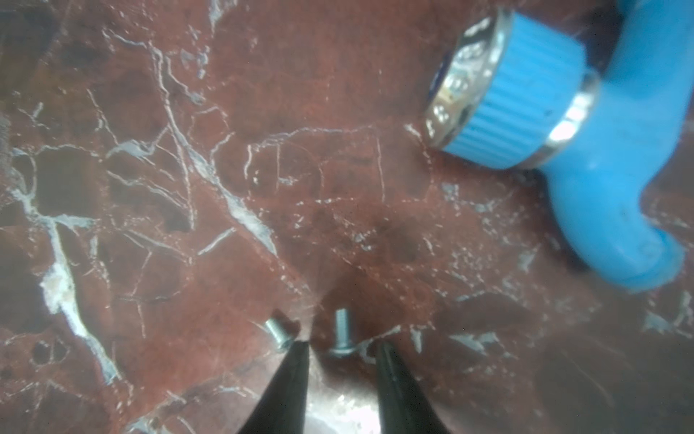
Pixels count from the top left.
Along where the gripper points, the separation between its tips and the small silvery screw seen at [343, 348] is 6 mm.
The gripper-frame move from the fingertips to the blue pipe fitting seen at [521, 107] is 45 mm right, 83 mm up and 5 mm forward.
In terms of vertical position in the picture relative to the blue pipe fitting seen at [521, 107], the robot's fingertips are further down.
